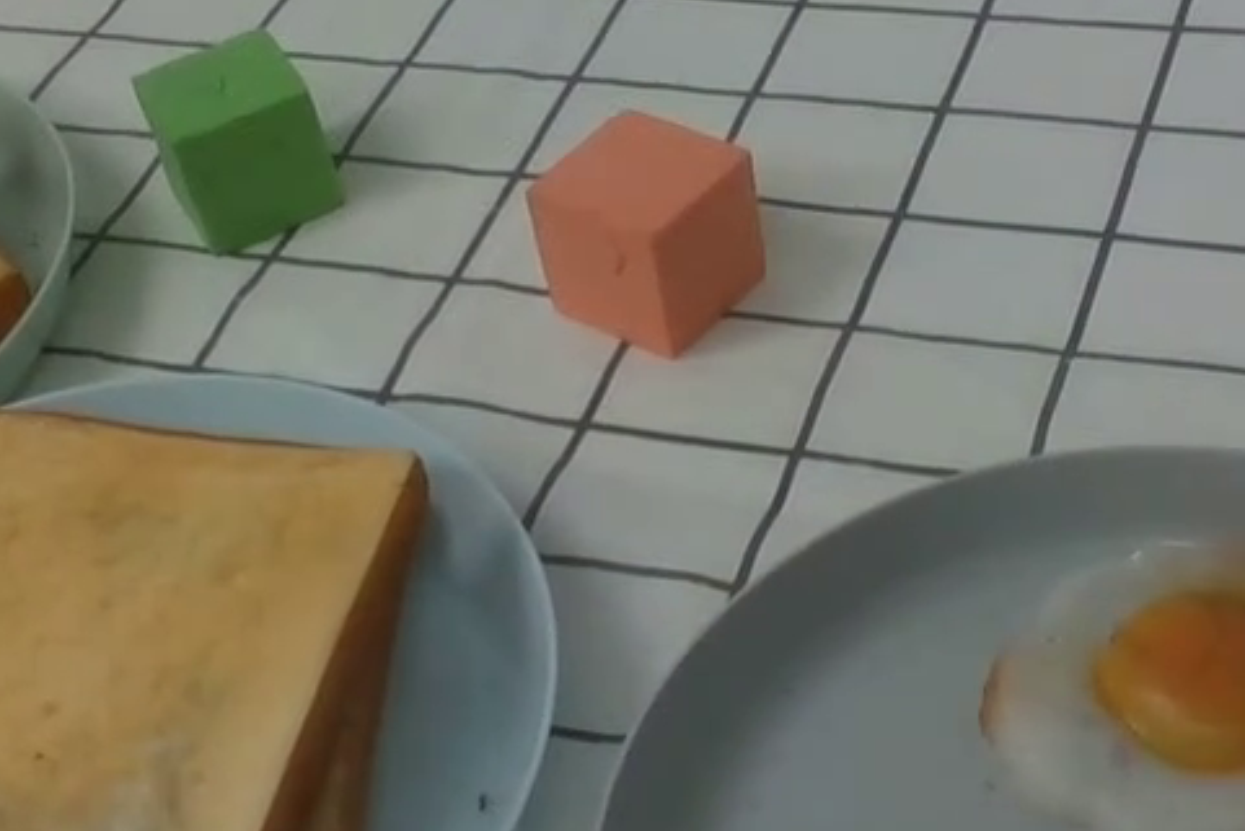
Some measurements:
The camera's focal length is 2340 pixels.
Question: Judging by the image, how wide do you think the pink cube is? Roughly is fine.
Answer: ~0.06 metres

